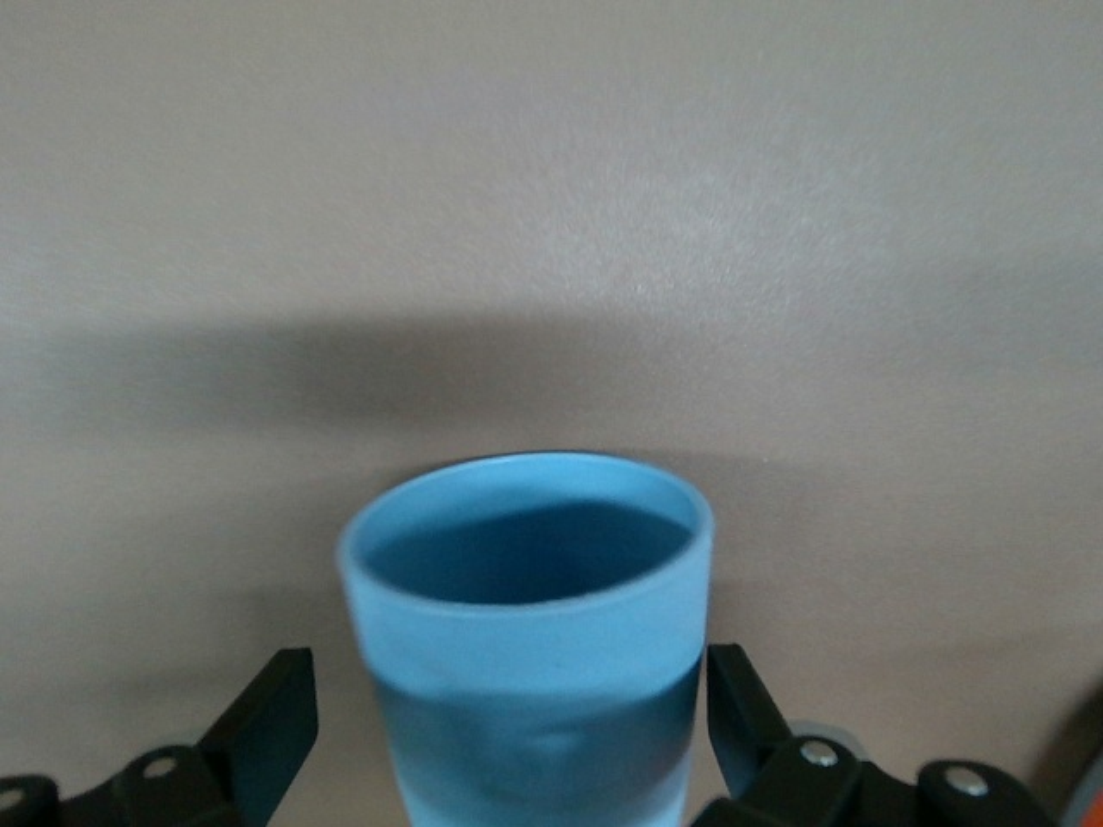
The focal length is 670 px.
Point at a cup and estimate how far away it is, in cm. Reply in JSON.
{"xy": [526, 590], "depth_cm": 17.7}
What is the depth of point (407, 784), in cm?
13.6
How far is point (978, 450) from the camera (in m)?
0.172
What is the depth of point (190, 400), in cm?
16.8
